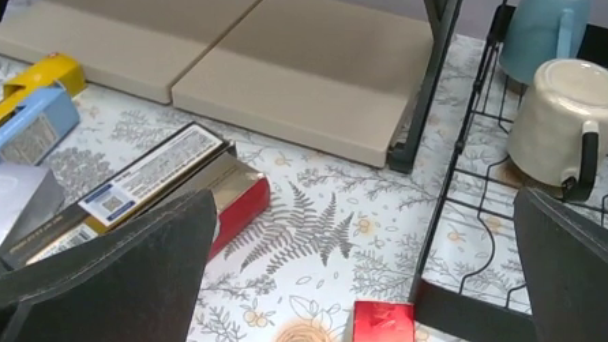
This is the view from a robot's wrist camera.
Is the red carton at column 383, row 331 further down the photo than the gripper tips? Yes.
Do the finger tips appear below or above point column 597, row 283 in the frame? Above.
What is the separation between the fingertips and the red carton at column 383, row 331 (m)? Roughly 0.230 meters.
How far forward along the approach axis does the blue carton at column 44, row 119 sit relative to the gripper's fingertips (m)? Roughly 0.239 meters.
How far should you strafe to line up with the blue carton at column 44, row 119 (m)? 0.295 meters left.
